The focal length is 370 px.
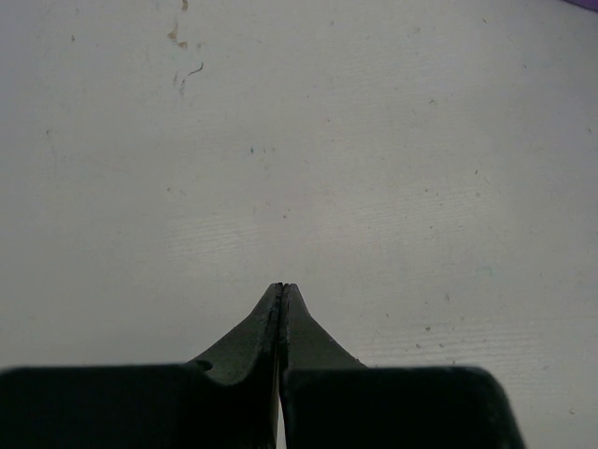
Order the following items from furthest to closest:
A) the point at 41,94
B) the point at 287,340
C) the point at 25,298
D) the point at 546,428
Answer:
the point at 41,94, the point at 25,298, the point at 546,428, the point at 287,340

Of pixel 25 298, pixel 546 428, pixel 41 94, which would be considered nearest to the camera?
pixel 546 428

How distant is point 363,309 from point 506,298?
4.51 inches

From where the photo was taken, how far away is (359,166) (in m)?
0.304

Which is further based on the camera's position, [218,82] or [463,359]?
[218,82]

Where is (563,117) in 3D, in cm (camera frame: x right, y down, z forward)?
(21.8, -9.3, 30.3)

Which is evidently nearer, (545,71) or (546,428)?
(546,428)

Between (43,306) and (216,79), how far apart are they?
0.241 metres

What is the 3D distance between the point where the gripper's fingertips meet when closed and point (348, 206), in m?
0.164

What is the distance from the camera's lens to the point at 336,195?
0.302m

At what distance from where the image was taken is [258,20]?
0.325 metres

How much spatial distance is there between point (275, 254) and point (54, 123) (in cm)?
23.0

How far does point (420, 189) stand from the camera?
300 mm

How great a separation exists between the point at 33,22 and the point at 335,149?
30.4 cm

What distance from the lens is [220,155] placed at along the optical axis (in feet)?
1.018

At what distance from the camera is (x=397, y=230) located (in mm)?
297

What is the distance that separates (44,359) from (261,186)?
22.8 cm

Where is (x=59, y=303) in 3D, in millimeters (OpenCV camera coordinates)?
(-205, 63, 300)

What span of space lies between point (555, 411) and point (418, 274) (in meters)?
0.145

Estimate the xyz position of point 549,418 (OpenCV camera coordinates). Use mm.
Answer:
(187, 146, 275)

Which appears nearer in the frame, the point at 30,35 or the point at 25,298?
the point at 25,298

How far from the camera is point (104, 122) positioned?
318 millimetres

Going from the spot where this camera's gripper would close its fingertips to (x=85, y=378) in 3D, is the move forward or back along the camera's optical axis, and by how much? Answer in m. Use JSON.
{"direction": "back", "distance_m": 0.116}

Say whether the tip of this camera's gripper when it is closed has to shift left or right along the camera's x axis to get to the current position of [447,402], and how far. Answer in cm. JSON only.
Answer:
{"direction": "right", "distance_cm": 2.1}

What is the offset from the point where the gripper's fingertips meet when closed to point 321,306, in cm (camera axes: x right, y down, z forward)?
(2.2, 3.9, 14.4)

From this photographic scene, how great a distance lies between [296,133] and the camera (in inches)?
12.21

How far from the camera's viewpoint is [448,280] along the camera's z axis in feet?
0.953
